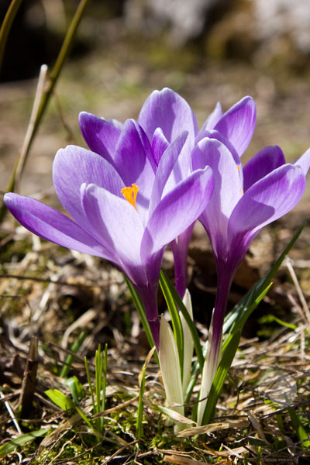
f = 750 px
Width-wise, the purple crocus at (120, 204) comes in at 0.064 m.
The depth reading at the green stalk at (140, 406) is 0.230 m.
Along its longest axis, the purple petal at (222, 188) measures 0.032 m.
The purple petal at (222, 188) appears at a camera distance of 0.212 m.
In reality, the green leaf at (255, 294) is 0.005 m wide.
